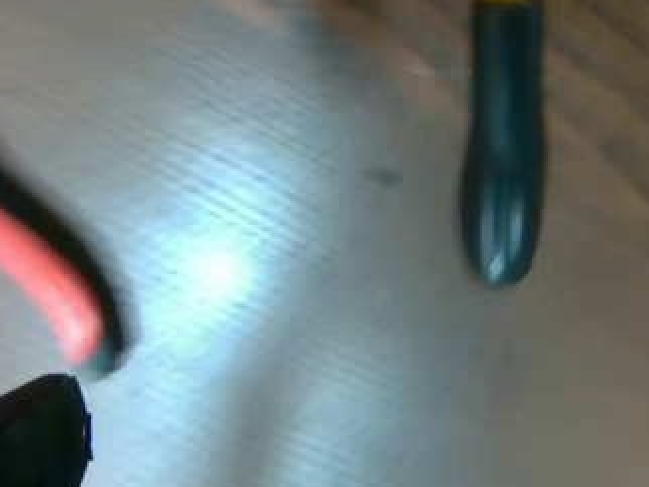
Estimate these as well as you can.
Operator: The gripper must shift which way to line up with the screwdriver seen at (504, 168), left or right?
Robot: right
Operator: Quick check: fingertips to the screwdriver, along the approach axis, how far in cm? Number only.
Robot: 8.6
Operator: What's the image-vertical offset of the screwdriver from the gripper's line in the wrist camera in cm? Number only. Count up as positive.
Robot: 0.1
